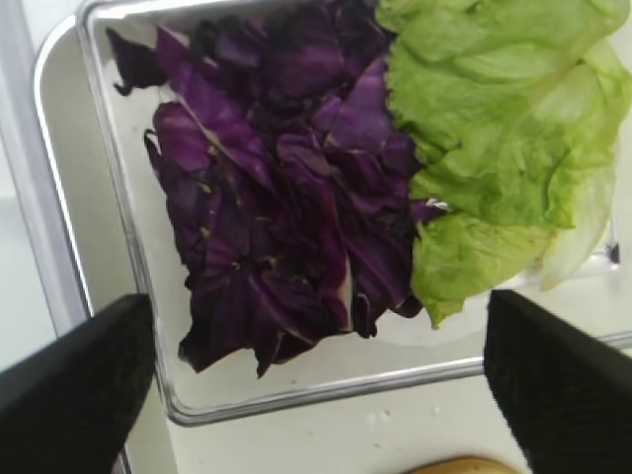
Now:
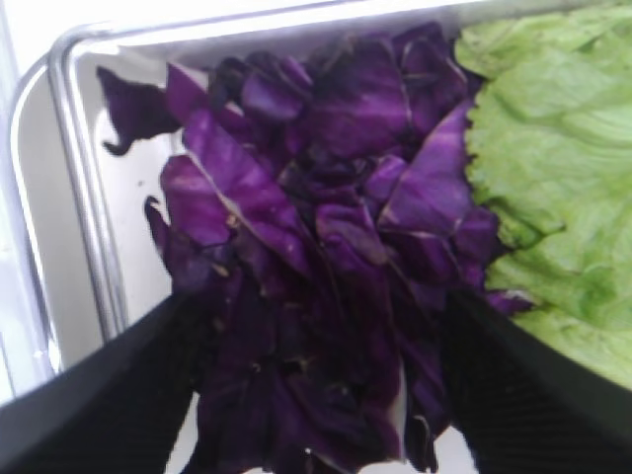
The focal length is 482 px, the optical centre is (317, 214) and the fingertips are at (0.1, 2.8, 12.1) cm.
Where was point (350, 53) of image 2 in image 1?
[294, 14]
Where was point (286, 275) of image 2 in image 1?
[255, 190]
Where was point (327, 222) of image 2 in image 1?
[285, 147]
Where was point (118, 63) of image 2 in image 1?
[121, 26]
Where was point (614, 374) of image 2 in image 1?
[507, 258]
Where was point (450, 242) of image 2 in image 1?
[379, 160]
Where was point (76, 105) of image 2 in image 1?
[95, 55]
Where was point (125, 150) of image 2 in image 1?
[128, 91]
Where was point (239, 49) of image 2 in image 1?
[212, 14]
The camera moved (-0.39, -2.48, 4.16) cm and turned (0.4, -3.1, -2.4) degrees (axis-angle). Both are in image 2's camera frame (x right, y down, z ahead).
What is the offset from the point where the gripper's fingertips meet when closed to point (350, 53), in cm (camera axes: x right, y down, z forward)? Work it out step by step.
In image 1: (294, 14)
Lens distortion: small
With the camera's turn undone = (294, 14) rotated by (-0.4, 3.1, 2.4) degrees = (328, 18)
Shift in y = 18 - 53 = -35 px
Pixels from centre = 18 - 214 = -196 px
Depth = (focal length × move down - pixels from centre × move ahead) / shift = (482 × (-2.48) - (-196) × 4.16) / (-35) = (-1195.36 - (-815.36)) / (-35) = -380 / (-35) = 10.9 cm
Right of the camera = (x - centre x) × depth / focal length = (350 - 317) × 10.9 / 482 = 0.7 cm
Down from the camera = (y - centre y) × depth / focal length = (53 - 214) × 10.9 / 482 = -3.6 cm
From the fingertips = (right, down, depth) - fingertips = (0.7, -3.6, 10.9) - (0.1, 2.8, 12.1) = (0.6, -6.4, -1.2) cm
Is that point where the fingertips would close? no
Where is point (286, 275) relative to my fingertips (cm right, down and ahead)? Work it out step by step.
In image 1: (255, 190)
Lens distortion: small
With the camera's turn undone = (255, 190) rotated by (-0.4, 3.1, 2.4) degrees = (282, 191)
Shift in y = 191 - 275 = -84 px
Pixels from centre = 191 - 214 = -23 px
Depth = (focal length × move down - pixels from centre × move ahead) / shift = (482 × (-2.48) - (-23) × 4.16) / (-84) = (-1195.36 - (-95.68)) / (-84) = -1099.68 / (-84) = 13.1 cm
Right of the camera = (x - centre x) × depth / focal length = (286 - 317) × 13.1 / 482 = -0.8 cm
Down from the camera = (y - centre y) × depth / focal length = (275 - 214) × 13.1 / 482 = 1.7 cm
From the fingertips = (right, down, depth) - fingertips = (-0.8, 1.7, 13.1) - (0.1, 2.8, 12.1) = (-0.9, -1.1, 1.0) cm
Is that point where the fingertips would close? maybe
